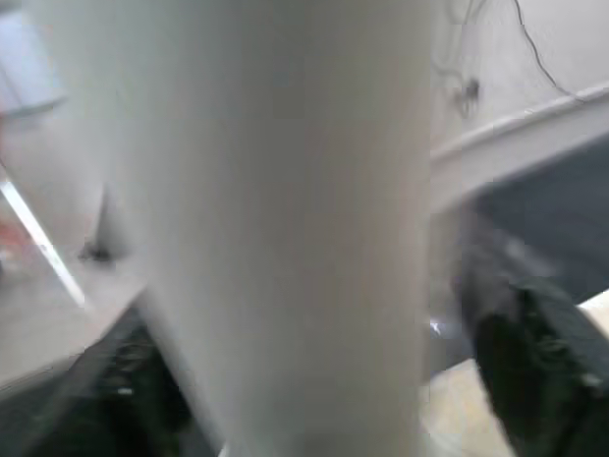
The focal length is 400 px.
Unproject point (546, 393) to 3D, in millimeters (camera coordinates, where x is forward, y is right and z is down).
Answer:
(65, 40, 27)

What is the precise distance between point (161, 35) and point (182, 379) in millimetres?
53

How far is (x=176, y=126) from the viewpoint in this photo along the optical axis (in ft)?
0.146

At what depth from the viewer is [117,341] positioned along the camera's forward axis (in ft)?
0.216

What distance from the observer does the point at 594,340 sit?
62 mm

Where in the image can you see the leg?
(284,230)

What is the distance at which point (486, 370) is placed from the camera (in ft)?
0.248

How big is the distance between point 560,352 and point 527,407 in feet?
0.044

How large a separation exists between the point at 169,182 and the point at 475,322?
57mm

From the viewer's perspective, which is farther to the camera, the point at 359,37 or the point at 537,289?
the point at 537,289

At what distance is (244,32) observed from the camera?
0.136ft

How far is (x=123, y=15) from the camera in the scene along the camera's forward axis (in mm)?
39

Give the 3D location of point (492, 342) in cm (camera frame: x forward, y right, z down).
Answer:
(7.2, 3.4, 2.1)

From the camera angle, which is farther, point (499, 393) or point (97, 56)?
point (499, 393)

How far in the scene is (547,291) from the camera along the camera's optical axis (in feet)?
0.226

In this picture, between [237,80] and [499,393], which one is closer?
[237,80]

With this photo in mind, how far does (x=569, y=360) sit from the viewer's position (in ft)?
0.202

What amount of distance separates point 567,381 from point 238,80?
65 mm
